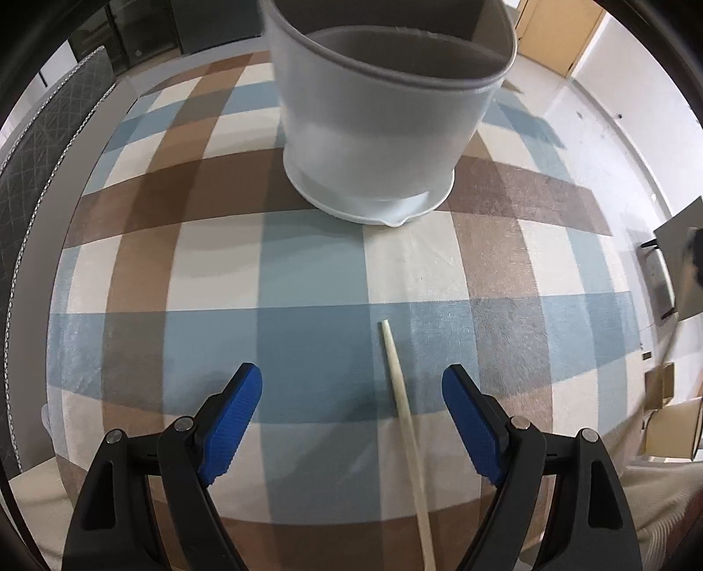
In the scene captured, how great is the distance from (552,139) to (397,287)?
1.037 ft

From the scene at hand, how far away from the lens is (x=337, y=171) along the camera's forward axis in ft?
0.391

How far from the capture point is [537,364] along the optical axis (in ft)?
0.482

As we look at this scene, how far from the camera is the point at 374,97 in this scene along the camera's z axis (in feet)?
0.240

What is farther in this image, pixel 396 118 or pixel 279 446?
pixel 279 446

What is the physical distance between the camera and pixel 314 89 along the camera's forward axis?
76mm

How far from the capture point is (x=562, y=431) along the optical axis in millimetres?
134

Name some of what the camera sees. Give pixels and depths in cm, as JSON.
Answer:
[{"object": "pale chopstick", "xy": [402, 395], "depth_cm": 13.5}, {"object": "white utensil holder", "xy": [377, 131], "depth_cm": 9.0}, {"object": "checked tablecloth", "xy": [219, 281], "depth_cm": 14.8}]

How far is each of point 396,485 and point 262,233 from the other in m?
0.168

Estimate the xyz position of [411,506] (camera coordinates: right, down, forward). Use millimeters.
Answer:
(34, 117, 118)

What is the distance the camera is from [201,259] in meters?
0.152

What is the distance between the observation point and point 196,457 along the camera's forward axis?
61 millimetres

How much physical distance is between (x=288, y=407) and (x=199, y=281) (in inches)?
3.62

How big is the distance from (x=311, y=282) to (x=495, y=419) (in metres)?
0.116

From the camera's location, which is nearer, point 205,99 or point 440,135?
point 440,135

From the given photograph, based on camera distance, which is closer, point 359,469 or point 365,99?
point 365,99

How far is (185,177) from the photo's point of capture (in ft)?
0.558

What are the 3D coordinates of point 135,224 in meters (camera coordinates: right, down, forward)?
(-0.167, -0.059, 0.156)
